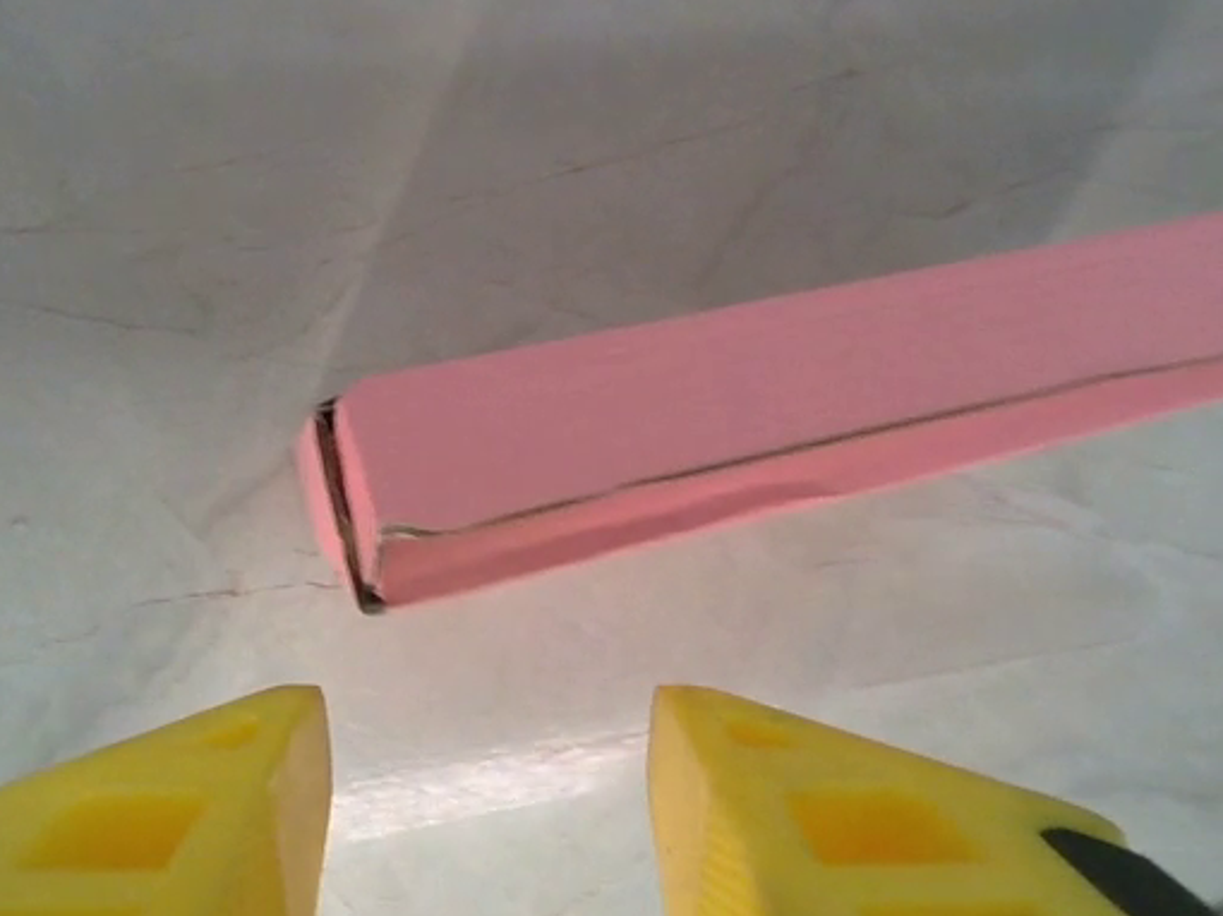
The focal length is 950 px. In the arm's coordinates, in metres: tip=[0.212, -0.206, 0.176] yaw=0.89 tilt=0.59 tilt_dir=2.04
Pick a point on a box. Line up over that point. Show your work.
Box: pixel (809, 404)
Where the gripper would land: (327, 563)
Error right in the picture: about 0.055 m
Error up in the picture: about 0.035 m
Picture right, in the arm's axes = (cos(yaw), sin(yaw)) = (cos(0.89), sin(0.89)) = (0.629, 0.777)
Picture up, in the arm's axes = (-sin(yaw), cos(yaw)) = (-0.777, 0.629)
Move = error right * picture right + error up * picture up = 0.055 * (0.629, 0.777) + 0.035 * (-0.777, 0.629) = (0.007, 0.065) m
New position = tip + move = (0.212, -0.206) + (0.007, 0.065) = (0.219, -0.141) m
Length of the move = sqrt(0.007^2 + 0.065^2) = 0.065 m
Lined up to begin with (within 0.02 m)? 0.065 >= 0.02, so no
